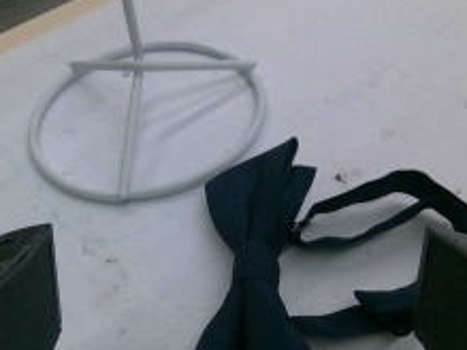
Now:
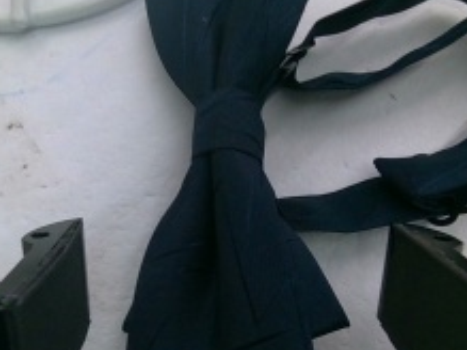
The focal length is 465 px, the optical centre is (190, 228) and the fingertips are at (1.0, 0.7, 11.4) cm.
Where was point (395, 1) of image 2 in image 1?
[366, 192]
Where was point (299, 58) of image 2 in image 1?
[303, 226]
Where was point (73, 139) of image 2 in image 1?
[150, 271]
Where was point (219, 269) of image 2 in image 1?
out of view
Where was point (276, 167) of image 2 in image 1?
[288, 296]
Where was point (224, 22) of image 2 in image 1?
[255, 202]
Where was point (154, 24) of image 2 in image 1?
[210, 201]
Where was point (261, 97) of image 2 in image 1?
[278, 248]
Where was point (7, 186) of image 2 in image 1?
[103, 299]
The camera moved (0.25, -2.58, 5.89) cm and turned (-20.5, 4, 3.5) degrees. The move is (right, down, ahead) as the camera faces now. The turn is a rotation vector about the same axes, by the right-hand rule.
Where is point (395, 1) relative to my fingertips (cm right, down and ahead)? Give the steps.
Same point in image 1: (366, 192)
Lens distortion: small
Without the rotation = (366, 192) rotated by (20.5, -4, -3.5) degrees = (337, 4)
Parallax in x = 337 - 395 = -58 px
Pixels from centre = 337 - 190 = 147 px
Depth = (focal length × move right - pixels from centre × move ahead) / parallax = (465 × 0.25 - 147 × 5.89) / (-58) = (116.25 - 865.83) / (-58) = -749.58 / (-58) = 12.9 cm
Right of the camera ≈ 5.8 cm
Down from the camera ≈ -6.4 cm
From the fingertips = (right, down, depth) - fingertips = (5.8, -6.4, 12.9) - (1.0, 0.7, 11.4) = (4.8, -7.1, 1.5) cm
Would the fingertips close on that exact spot? no
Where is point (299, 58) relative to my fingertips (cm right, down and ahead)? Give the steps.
Same point in image 1: (303, 226)
Lens distortion: small
Without the rotation = (303, 226) rotated by (20.5, -4, -3.5) degrees = (270, 47)
Parallax in x = 270 - 299 = -29 px
Pixels from centre = 270 - 190 = 80 px
Depth = (focal length × move right - pixels from centre × move ahead) / parallax = (465 × 0.25 - 80 × 5.89) / (-29) = (116.25 - 471.2) / (-29) = -354.95 / (-29) = 12.2 cm
Right of the camera = (x - centre x) × depth / focal length = (299 - 190) × 12.2 / 465 = 2.9 cm
Down from the camera = (y - centre y) × depth / focal length = (58 - 228) × 12.2 / 465 = -4.5 cm
From the fingertips = (right, down, depth) - fingertips = (2.9, -4.5, 12.2) - (1.0, 0.7, 11.4) = (1.9, -5.2, 0.8) cm
Would the fingertips close on that exact spot? no
